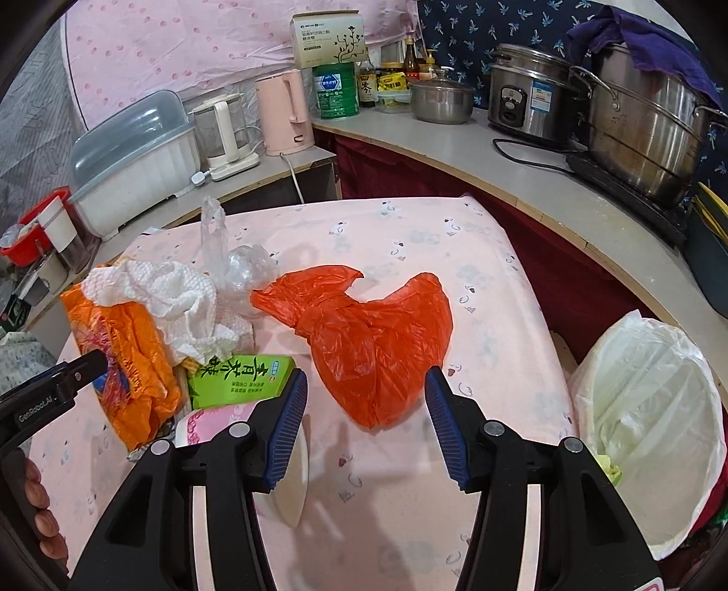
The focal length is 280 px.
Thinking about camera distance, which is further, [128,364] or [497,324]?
[497,324]

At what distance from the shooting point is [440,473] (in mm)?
157

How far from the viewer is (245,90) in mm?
646

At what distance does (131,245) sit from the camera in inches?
16.73

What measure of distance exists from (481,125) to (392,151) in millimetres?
315

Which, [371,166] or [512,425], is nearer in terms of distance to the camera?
[512,425]

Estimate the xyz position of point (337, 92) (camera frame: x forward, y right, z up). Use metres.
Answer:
(0.643, -0.082, 0.615)

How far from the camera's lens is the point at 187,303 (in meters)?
0.182

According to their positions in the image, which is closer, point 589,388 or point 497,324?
point 589,388

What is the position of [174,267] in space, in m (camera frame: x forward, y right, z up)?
(0.195, -0.160, 0.032)

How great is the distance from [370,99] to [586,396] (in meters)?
1.026

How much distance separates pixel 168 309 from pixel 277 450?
0.157m

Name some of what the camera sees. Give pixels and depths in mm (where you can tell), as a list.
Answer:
- red-orange plastic bag (377, 331): 165 mm
- white-lined trash bin (645, 436)
- crumpled white paper towel (168, 299): 174 mm
- pink paper cup (213, 420): 147 mm
- clear plastic bag (227, 263)
- pink tablecloth (409, 237): 320 mm

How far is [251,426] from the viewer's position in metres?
0.076

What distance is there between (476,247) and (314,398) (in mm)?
233

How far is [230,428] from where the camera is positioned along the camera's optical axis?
0.242 ft

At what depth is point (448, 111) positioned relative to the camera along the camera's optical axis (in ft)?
1.890

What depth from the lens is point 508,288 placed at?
254 millimetres
